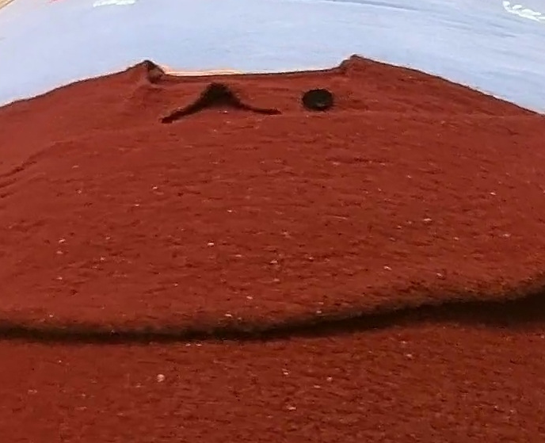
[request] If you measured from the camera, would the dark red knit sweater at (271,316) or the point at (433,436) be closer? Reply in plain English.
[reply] For the dark red knit sweater at (271,316) versus the point at (433,436), closer to the camera is the point at (433,436).
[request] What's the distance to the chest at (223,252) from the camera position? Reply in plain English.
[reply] The photo places the chest at (223,252) at a depth of 224 millimeters.
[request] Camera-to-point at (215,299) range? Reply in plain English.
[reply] Measured from the camera, the point at (215,299) is 203 millimeters away.
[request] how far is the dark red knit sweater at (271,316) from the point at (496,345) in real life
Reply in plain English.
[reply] The straight-line distance between the point at (496,345) and the dark red knit sweater at (271,316) is 92 millimeters.
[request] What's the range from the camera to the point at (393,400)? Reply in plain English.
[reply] In this image, the depth of the point at (393,400) is roughly 163 millimeters.
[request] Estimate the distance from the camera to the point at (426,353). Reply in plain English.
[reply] The range from the camera to the point at (426,353) is 177 millimeters.
